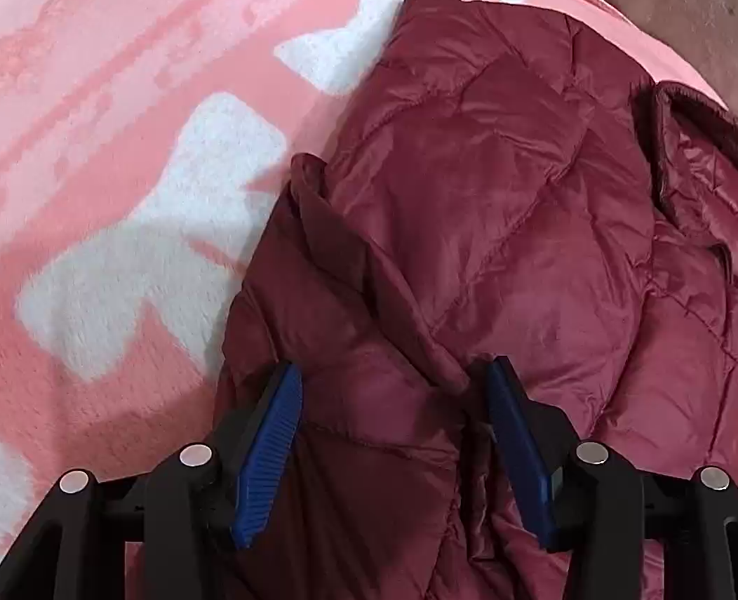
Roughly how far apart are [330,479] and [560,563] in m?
0.078

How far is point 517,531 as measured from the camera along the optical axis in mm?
114

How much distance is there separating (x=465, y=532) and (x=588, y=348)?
77mm

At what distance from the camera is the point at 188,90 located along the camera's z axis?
0.154 metres

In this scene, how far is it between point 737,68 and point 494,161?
380mm

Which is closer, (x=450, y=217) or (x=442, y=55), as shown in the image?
(x=450, y=217)

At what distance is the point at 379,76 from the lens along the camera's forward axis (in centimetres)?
15.6

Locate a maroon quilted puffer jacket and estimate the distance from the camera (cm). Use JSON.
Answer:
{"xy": [533, 227], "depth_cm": 15.5}

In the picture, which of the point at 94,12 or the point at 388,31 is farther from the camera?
the point at 388,31

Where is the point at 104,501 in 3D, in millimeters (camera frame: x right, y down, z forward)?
(-55, 43, 71)

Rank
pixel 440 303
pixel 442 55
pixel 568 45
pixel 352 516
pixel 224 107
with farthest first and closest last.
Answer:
1. pixel 568 45
2. pixel 442 55
3. pixel 224 107
4. pixel 440 303
5. pixel 352 516

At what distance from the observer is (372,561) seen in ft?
0.339

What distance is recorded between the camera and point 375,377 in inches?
4.89

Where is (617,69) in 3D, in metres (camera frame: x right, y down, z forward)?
(0.161, -0.147, 0.220)

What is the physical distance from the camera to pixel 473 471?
0.400 ft

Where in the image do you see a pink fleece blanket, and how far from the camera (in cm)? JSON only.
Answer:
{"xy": [42, 87], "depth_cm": 13.1}

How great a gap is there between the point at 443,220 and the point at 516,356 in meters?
0.051

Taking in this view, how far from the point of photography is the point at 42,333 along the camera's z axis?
107 mm

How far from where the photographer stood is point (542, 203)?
16.3 centimetres
